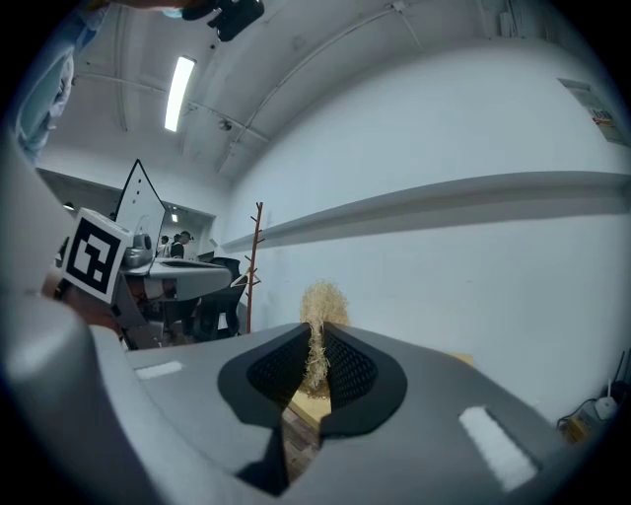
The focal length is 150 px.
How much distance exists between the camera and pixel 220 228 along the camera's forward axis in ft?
9.468

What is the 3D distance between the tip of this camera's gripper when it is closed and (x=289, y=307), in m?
1.223

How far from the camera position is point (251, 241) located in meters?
1.905

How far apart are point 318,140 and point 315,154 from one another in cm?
16.0

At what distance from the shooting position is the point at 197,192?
253.6cm

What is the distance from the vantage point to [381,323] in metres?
0.716

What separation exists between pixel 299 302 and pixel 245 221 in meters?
1.379

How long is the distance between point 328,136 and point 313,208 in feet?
2.118

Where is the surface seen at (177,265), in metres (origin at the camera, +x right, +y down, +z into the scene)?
(-0.188, 0.022, 0.158)

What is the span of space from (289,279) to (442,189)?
4.005 feet

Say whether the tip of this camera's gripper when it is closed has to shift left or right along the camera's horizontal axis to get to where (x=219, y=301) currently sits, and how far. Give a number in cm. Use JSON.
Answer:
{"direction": "left", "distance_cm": 84.6}

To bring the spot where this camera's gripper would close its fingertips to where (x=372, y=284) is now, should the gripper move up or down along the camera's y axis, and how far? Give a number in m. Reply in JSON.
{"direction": "down", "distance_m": 0.140}

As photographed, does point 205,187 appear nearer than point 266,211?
No

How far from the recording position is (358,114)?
860 mm

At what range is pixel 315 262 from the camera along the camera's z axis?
109.8cm

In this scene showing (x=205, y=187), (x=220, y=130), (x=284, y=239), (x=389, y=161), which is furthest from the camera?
(x=205, y=187)

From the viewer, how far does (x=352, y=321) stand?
83.0cm

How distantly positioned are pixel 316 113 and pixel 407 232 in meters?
1.520

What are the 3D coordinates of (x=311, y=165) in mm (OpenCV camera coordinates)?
(-49, -687, 1113)

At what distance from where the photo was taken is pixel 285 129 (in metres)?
1.690

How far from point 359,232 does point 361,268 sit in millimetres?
224

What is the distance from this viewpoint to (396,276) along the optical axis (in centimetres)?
70.8

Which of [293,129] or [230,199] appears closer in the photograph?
[293,129]

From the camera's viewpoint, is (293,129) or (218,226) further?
(218,226)

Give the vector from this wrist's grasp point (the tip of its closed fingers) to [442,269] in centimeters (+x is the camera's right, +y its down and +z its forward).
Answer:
(58.0, 3.8, 45.7)

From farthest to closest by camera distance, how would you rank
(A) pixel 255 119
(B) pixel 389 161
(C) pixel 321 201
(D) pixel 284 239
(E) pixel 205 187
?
(E) pixel 205 187 → (A) pixel 255 119 → (D) pixel 284 239 → (C) pixel 321 201 → (B) pixel 389 161

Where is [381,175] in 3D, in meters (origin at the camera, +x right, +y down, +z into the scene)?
(0.328, -0.385, 0.684)
